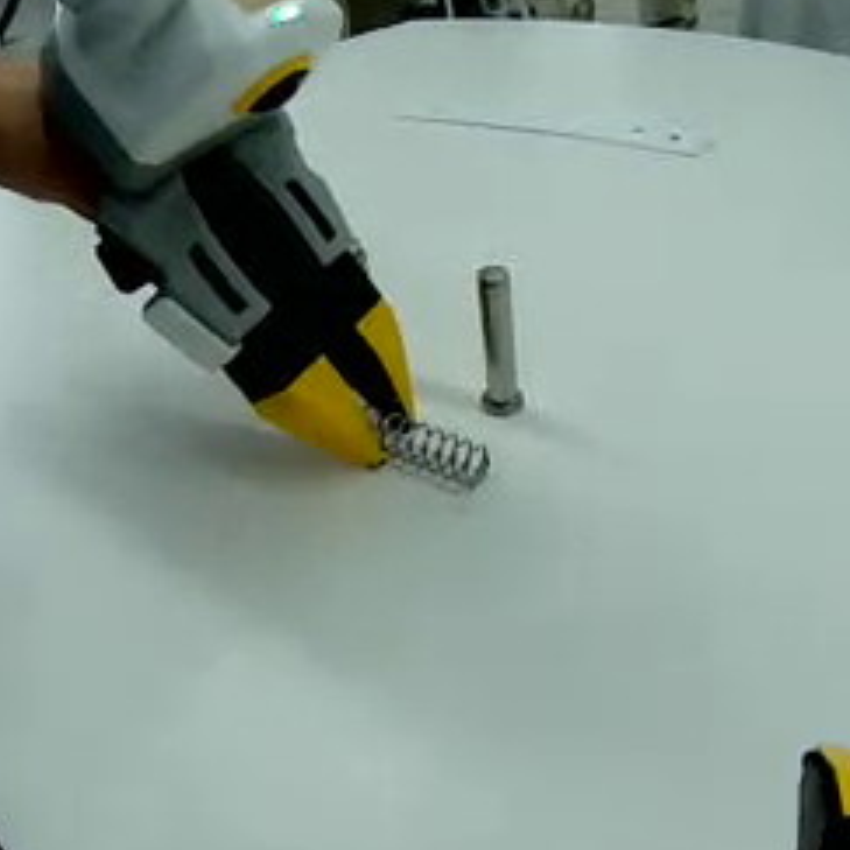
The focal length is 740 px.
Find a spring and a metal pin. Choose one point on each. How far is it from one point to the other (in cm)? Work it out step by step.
Spring: at (452, 459), depth: about 26.2 cm
Metal pin: at (498, 323), depth: about 26.9 cm
Difference in the image plane: about 5.3 cm
Depth difference = 26.9 - 26.2 = 0.7 cm
Total distance = sqrt(difference in the image plane^2 + depth difference^2) = sqrt(5.3^2 + 0.7^2) = 5.3 cm
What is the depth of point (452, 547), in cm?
23.9
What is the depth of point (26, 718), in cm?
20.0
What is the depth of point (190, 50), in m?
0.171
